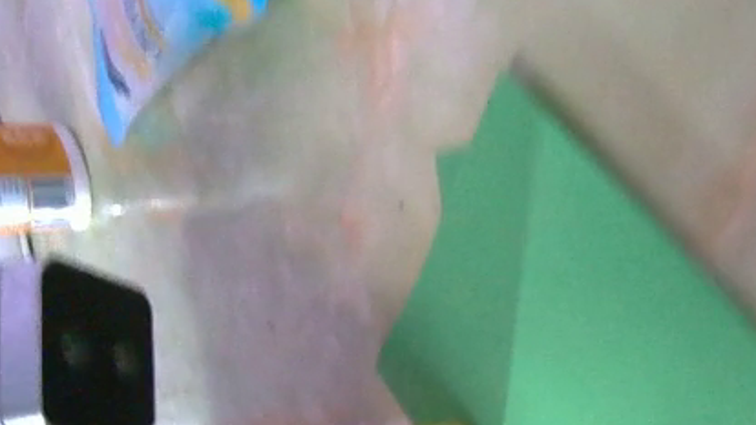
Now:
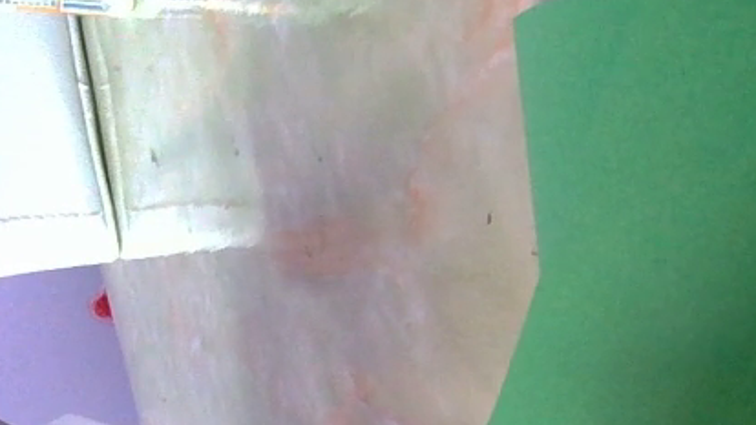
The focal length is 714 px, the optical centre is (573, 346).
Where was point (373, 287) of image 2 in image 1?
[328, 320]
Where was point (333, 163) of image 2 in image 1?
[283, 241]
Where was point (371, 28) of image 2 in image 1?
[299, 127]
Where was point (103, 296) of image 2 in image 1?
out of view
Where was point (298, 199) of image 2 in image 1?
[257, 289]
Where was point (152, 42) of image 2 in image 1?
[110, 236]
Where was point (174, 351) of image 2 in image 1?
out of view
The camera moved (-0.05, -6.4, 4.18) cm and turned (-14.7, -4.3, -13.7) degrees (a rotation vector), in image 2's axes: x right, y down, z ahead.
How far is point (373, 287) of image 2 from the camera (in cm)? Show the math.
In image 1: (328, 320)
Lens distortion: small
With the camera's turn undone = (328, 320) rotated by (14.7, 4.3, 13.7) degrees = (411, 81)
Parallax in y = 81 - 287 = -206 px
Pixels from centre = 81 - 346 = -265 px
Depth = (focal length * move down - pixels from centre * move ahead) / parallax = (714 * (-6.4) - (-265) * 4.18) / (-206) = (-4569.6 - (-1107.7)) / (-206) = -3461.9 / (-206) = 16.8 cm
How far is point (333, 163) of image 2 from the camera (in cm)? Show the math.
In image 1: (283, 241)
Lens distortion: small
With the camera's turn undone = (283, 241) rotated by (14.7, 4.3, 13.7) degrees = (379, -17)
Parallax in y = -17 - 163 = -180 px
Pixels from centre = -17 - 346 = -363 px
Depth = (focal length * move down - pixels from centre * move ahead) / parallax = (714 * (-6.4) - (-363) * 4.18) / (-180) = (-4569.6 - (-1517.34)) / (-180) = -3052.26 / (-180) = 17.0 cm
